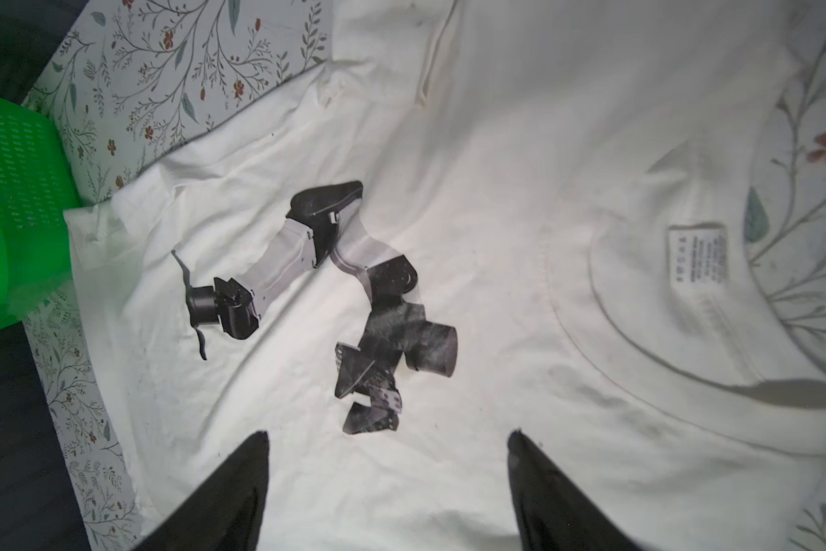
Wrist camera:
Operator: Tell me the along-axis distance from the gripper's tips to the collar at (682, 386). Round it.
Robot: 0.07 metres.
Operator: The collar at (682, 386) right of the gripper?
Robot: Yes.
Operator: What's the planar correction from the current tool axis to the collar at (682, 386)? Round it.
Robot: Right 0.17 metres, then down 0.04 metres.
